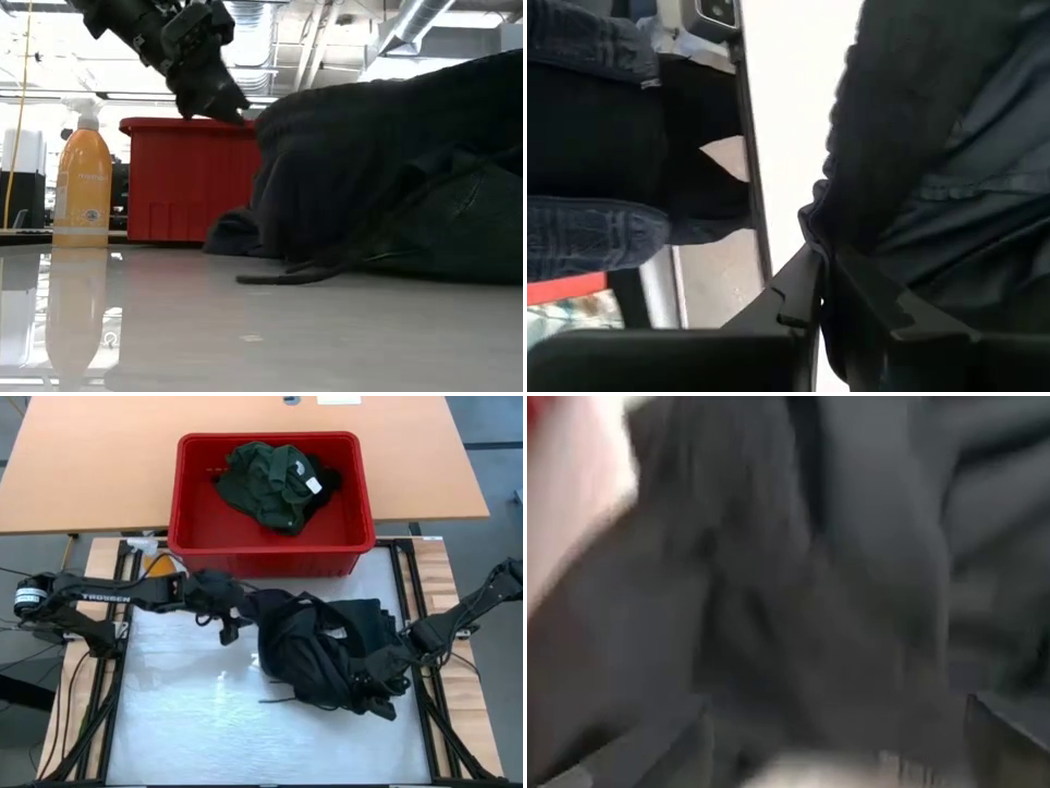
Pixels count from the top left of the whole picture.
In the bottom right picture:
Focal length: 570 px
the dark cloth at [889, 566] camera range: 18 centimeters
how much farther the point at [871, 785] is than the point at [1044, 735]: 18 centimeters
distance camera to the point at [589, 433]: 38 centimeters
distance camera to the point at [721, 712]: 20 centimeters
